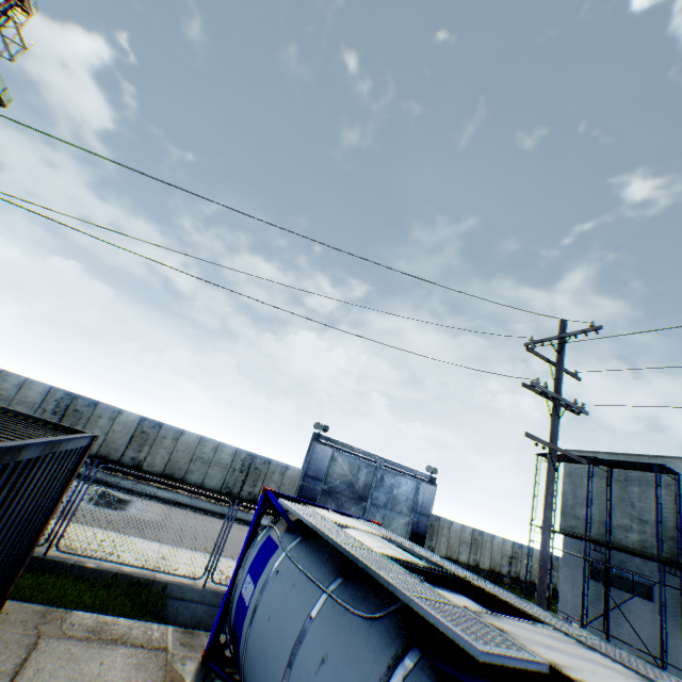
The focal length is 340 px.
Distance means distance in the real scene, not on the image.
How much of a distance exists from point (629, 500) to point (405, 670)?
23348 millimetres

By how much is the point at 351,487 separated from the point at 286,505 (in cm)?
2090

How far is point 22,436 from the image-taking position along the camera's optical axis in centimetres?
450

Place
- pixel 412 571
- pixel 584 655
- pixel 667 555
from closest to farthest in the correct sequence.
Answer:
pixel 584 655 < pixel 412 571 < pixel 667 555

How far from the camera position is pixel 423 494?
90.7 feet

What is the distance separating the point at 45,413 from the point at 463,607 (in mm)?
23715

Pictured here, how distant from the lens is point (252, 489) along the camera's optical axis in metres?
22.5

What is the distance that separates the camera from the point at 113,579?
807 cm

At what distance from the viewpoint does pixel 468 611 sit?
298 centimetres

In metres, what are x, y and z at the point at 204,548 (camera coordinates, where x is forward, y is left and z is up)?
(12.84, 5.15, -7.80)

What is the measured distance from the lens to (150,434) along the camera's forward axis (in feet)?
68.3

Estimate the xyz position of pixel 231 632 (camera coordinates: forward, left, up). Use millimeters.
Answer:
(5930, 1899, -5068)

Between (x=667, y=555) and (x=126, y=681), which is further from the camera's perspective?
(x=667, y=555)

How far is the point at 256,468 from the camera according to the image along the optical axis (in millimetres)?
22906

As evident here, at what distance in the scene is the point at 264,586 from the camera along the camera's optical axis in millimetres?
5234

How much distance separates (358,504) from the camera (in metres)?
25.3

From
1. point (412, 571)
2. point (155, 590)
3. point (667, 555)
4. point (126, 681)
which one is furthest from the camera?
point (667, 555)

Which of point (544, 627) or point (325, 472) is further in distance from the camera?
point (325, 472)

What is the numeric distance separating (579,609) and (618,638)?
249 cm

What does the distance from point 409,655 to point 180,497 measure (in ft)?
66.1

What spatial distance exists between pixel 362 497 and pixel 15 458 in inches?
984

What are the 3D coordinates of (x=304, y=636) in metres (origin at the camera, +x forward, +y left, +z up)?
(3.82, 0.41, -3.31)
